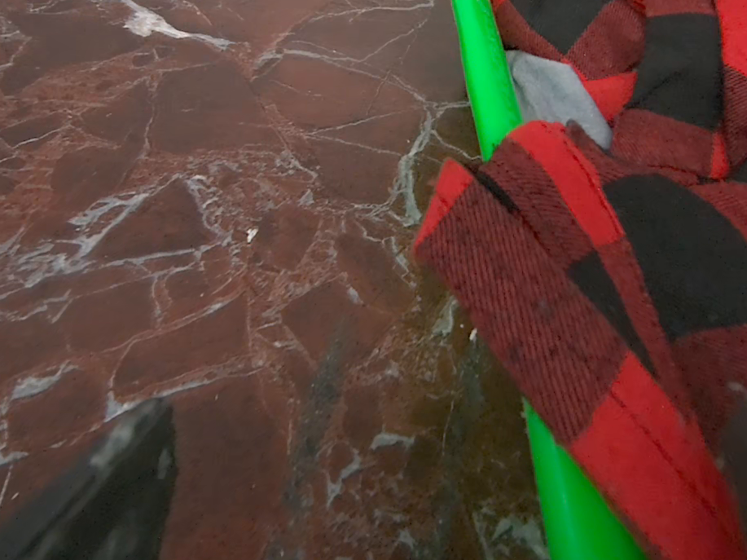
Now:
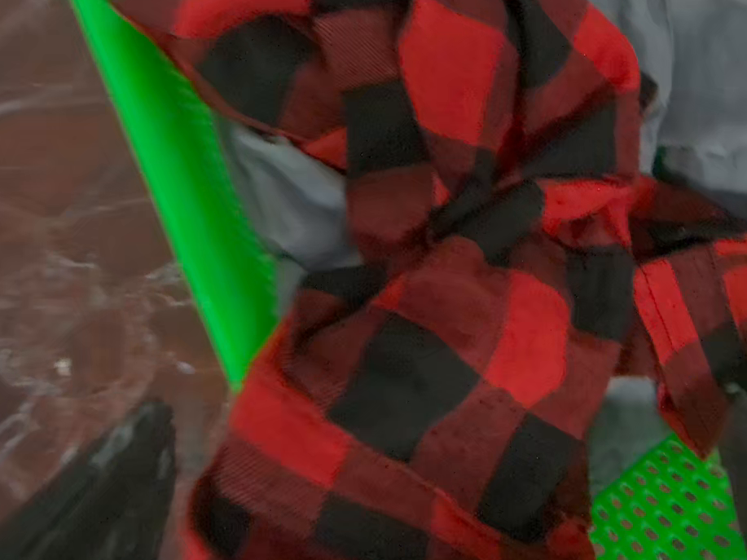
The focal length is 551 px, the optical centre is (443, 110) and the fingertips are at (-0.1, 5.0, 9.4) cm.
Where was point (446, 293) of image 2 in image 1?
[731, 207]
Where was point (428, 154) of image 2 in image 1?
[724, 99]
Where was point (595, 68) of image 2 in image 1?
out of view
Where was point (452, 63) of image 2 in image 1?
out of view
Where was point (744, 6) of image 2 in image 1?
out of view
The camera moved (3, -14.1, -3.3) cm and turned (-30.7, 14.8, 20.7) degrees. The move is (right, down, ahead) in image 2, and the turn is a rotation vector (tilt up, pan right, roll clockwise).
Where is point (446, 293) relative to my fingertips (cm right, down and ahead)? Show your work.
Same point in image 1: (731, 207)
Lens distortion: small
Without the rotation = (731, 207) rotated by (30.7, -14.8, -20.7) degrees = (547, -175)
Parallax in y = -175 - 293 = -468 px
Pixels from centre = -175 - 110 = -285 px
Depth = (focal length * move down - pixels from centre * move ahead) / parallax = (551 * (-14.1) - (-285) * (-3.3)) / (-468) = (-7769.1 - 940.5) / (-468) = -8709.6 / (-468) = 18.6 cm
Right of the camera ≈ 0.1 cm
Down from the camera ≈ 5.8 cm
From the fingertips = (right, down, depth) - fingertips = (0.1, 5.8, 18.6) - (-0.1, 5.0, 9.4) = (0.2, 0.8, 9.2) cm
Would the fingertips close on that exact spot? no
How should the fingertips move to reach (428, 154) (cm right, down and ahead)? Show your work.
Same point in image 1: (724, 99)
Lens distortion: small
Without the rotation = (724, 99) rotated by (30.7, -14.8, -20.7) degrees = (520, -302)
Parallax in y = -302 - 154 = -456 px
Pixels from centre = -302 - 110 = -412 px
Depth = (focal length * move down - pixels from centre * move ahead) / parallax = (551 * (-14.1) - (-412) * (-3.3)) / (-456) = (-7769.1 - 1359.6) / (-456) = -9128.7 / (-456) = 20.0 cm
Right of the camera = (x - centre x) * depth / focal length = (428 - 443) * 20.0 / 551 = -0.5 cm
Down from the camera = (y - centre y) * depth / focal length = (154 - 110) * 20.0 / 551 = 1.6 cm
From the fingertips = (right, down, depth) - fingertips = (-0.5, 1.6, 20.0) - (-0.1, 5.0, 9.4) = (-0.4, -3.4, 10.6) cm
Would the fingertips close on that exact spot? no
